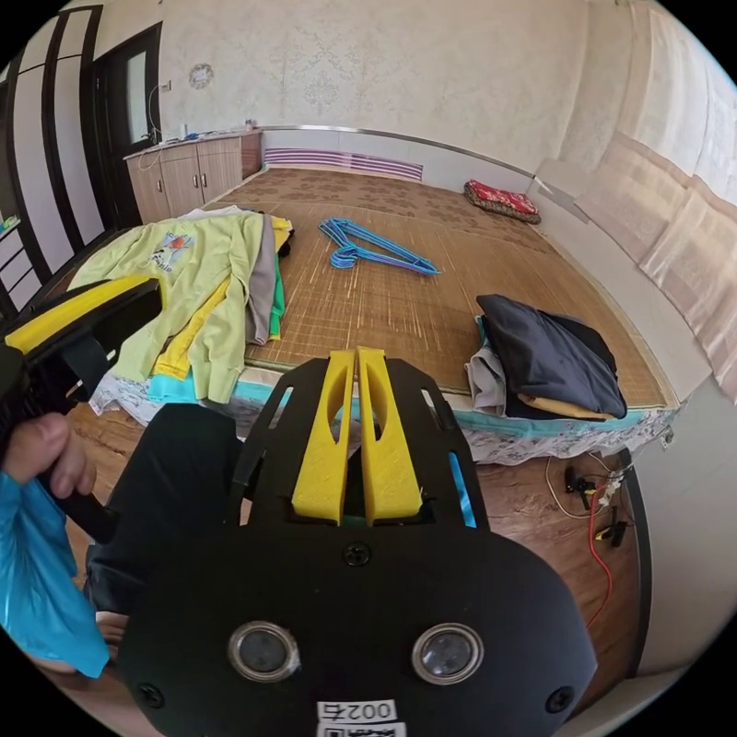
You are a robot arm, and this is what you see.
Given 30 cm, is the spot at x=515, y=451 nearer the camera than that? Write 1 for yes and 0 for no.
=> 0
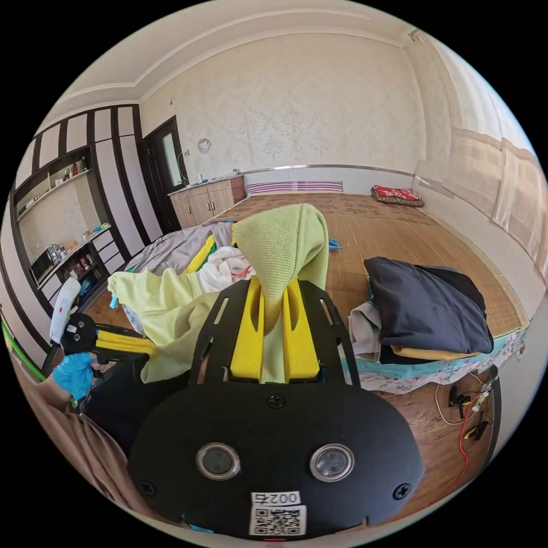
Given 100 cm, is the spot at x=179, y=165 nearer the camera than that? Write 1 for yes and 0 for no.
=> 0
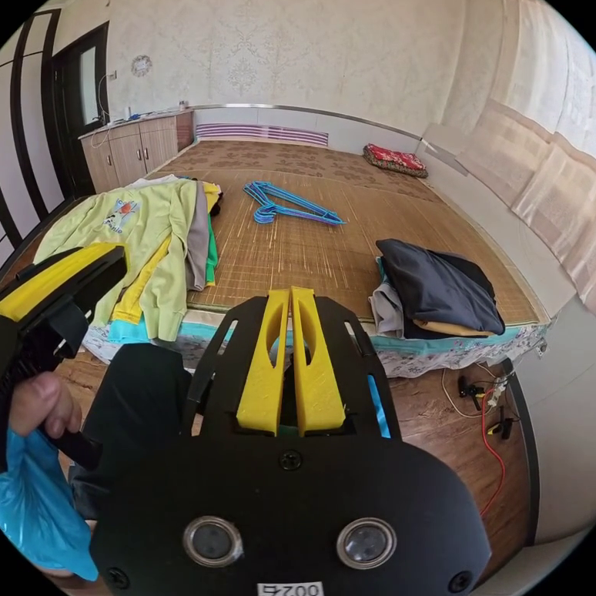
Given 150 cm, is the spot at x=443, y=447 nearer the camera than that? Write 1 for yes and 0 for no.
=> 1
